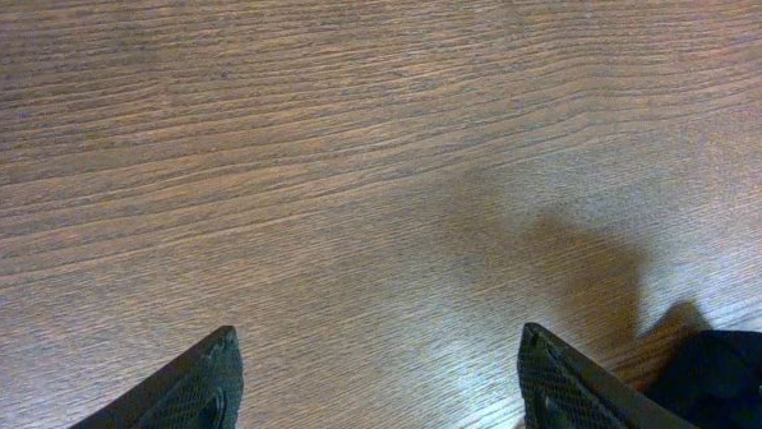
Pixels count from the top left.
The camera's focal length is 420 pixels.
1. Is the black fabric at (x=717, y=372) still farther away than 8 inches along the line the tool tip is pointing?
No.
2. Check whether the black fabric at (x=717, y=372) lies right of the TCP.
Yes.
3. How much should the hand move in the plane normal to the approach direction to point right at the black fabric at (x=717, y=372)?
Right 7.9 inches, then down 5.0 inches.
